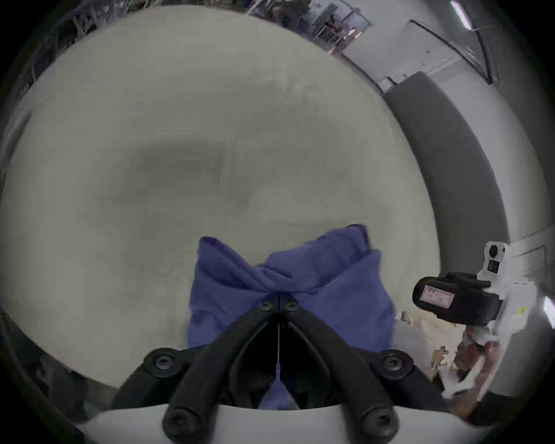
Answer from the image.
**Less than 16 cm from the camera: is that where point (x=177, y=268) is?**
Yes.

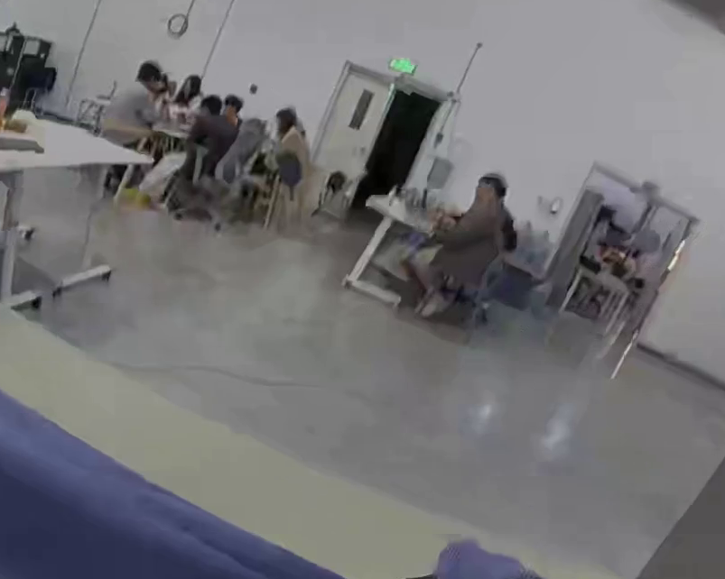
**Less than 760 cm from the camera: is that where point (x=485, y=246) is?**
Yes.

